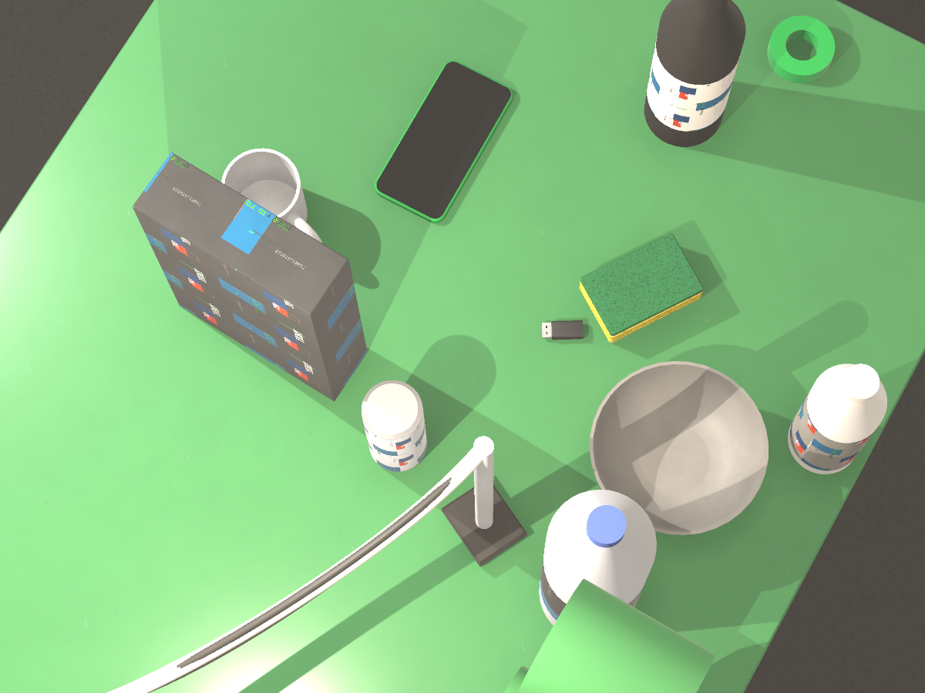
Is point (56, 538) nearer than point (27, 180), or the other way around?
point (56, 538)

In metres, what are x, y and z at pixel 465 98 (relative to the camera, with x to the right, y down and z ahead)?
(0.003, -0.239, 2.024)

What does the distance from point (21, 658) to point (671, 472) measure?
0.609 metres

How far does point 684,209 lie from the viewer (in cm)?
199.9

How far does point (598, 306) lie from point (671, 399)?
109 mm

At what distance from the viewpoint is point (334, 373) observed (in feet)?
6.175

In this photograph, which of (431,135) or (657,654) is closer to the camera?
(657,654)

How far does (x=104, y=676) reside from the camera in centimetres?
188.2

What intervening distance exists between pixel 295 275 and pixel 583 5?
1.713ft

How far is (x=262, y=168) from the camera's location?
77.86 inches

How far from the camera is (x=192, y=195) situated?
1715 mm

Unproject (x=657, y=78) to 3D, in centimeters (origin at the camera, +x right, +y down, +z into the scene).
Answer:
(17.7, -24.3, 191.4)

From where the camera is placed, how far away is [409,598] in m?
1.899

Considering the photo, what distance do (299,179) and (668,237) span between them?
13.64 inches

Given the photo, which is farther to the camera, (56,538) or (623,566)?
(56,538)

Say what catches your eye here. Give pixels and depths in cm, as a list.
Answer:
- box (253, 276): 169.5 cm
- plug (563, 329): 195.8 cm

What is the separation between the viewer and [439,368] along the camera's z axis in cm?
195.8

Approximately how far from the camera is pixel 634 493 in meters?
1.912
